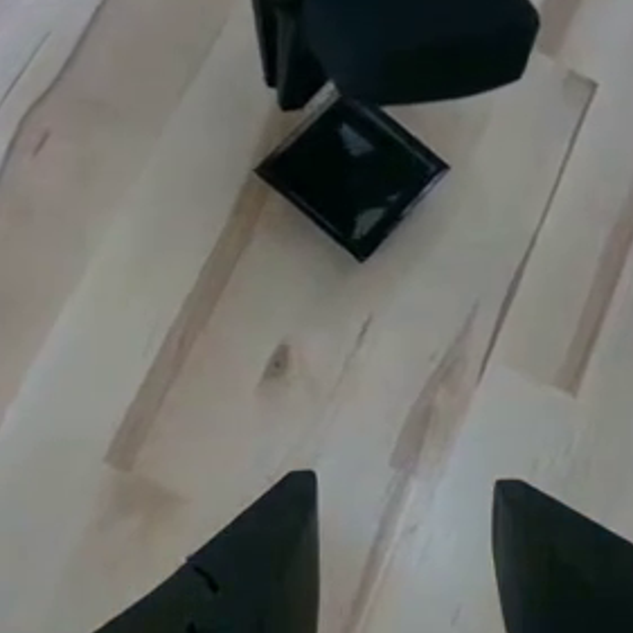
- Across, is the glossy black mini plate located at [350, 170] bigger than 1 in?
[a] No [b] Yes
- b
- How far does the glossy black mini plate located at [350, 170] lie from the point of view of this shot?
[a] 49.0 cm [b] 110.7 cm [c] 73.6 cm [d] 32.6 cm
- d
